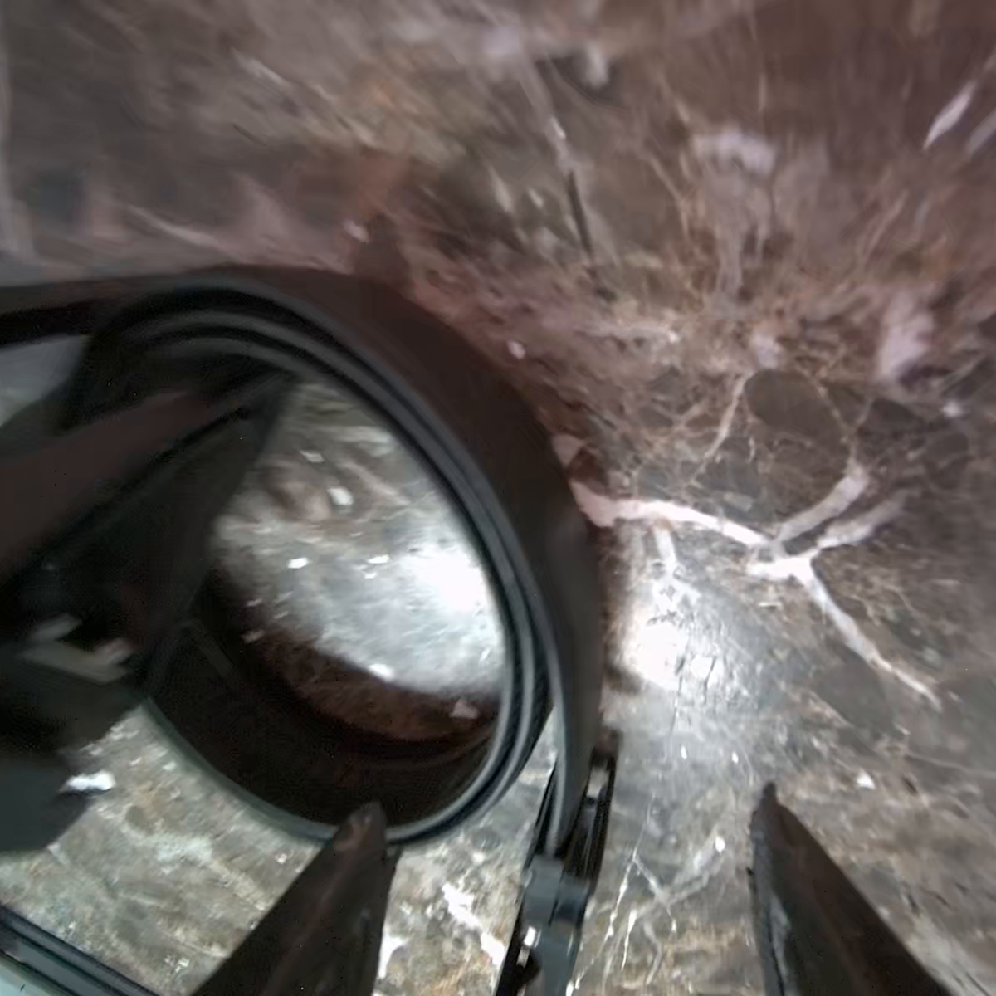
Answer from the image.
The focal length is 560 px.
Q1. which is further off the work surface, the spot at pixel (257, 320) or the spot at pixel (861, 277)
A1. the spot at pixel (257, 320)

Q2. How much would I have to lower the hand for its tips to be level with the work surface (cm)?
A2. ~6.1 cm

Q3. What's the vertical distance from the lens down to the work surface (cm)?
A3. ~13.1 cm

